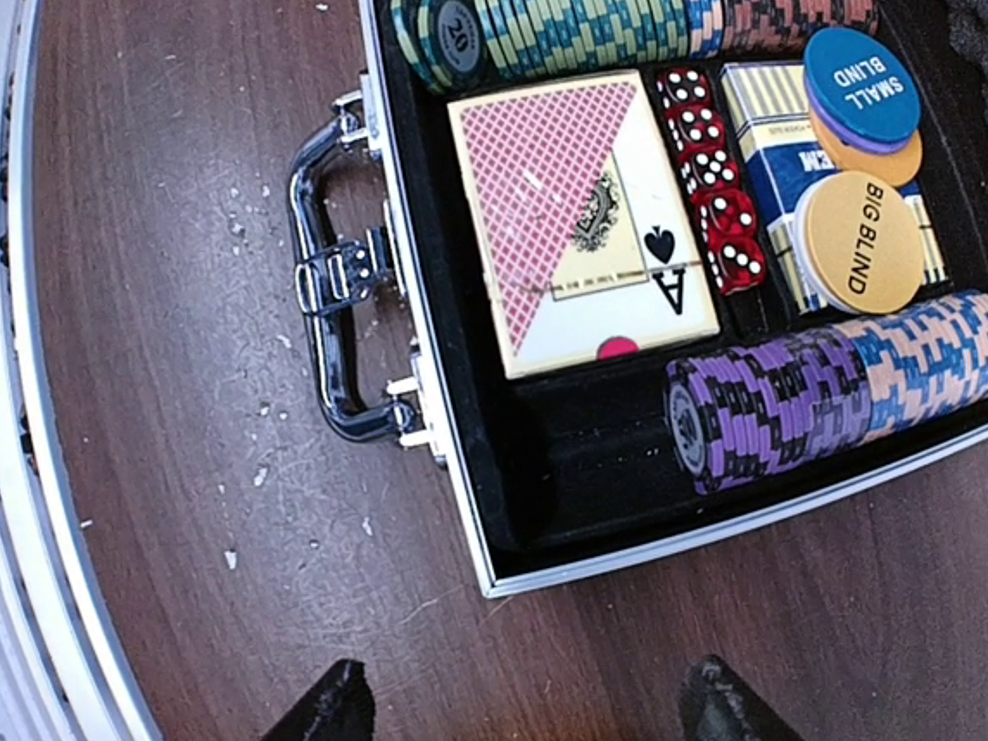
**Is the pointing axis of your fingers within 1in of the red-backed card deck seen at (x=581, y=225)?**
no

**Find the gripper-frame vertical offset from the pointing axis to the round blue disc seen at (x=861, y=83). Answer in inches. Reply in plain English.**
The up/down offset of the round blue disc seen at (x=861, y=83) from the tool axis, in gripper coordinates, is 4.5in up.

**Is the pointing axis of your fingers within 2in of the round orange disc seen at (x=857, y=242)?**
no

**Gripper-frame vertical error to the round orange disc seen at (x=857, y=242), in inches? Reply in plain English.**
The gripper's vertical error to the round orange disc seen at (x=857, y=242), expressed in its own frame, is 2.4in up.

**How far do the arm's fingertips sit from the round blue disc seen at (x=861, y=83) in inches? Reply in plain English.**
Right now, the round blue disc seen at (x=861, y=83) is 8.1in from the gripper tips.

